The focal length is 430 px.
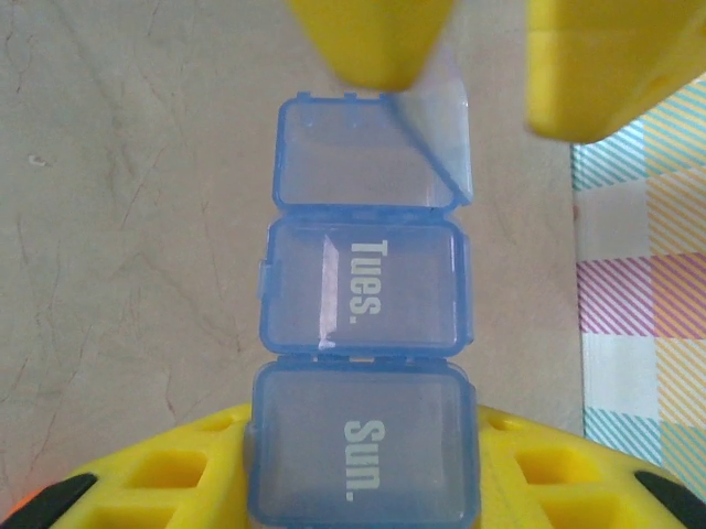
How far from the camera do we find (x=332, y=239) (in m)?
0.082

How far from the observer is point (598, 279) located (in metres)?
0.513

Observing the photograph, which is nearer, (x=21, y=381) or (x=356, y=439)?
(x=356, y=439)

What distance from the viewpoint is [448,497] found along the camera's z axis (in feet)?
0.236

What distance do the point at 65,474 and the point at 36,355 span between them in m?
0.067

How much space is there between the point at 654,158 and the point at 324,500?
54.6cm

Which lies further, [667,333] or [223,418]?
[667,333]

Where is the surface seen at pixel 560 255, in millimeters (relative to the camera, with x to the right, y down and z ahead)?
(253, -13, 511)

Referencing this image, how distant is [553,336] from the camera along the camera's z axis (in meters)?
0.492

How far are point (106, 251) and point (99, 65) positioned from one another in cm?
11.2

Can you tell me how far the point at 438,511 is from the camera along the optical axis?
0.235 ft

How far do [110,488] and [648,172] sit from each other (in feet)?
1.862

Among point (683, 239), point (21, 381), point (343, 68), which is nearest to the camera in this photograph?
point (343, 68)

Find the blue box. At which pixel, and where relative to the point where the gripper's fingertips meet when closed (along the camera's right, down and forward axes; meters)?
[364,298], offset (0.002, -0.029, -0.013)

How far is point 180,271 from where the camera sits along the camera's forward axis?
0.274 metres

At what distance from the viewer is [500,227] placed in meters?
0.452

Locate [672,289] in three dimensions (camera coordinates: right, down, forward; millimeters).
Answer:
(341, 24, 450)

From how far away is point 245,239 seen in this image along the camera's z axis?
299 millimetres
